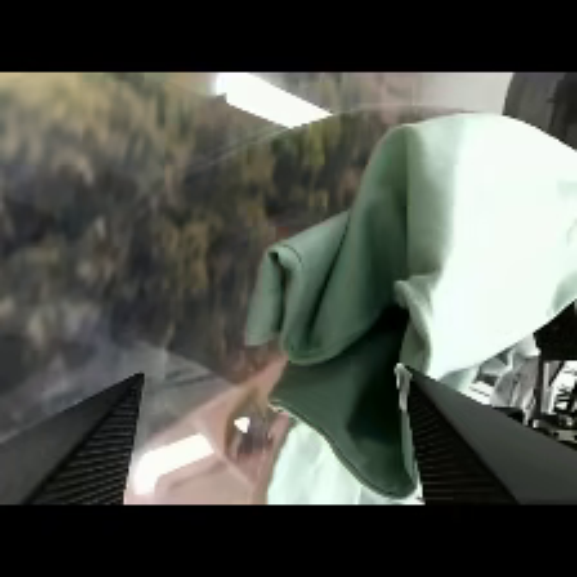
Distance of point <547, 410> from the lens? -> The camera sees point <547, 410> at a depth of 991 mm.
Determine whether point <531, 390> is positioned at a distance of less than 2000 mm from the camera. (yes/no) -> Yes.
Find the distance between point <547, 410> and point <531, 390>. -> The distance of point <547, 410> from point <531, 390> is about 42 mm.
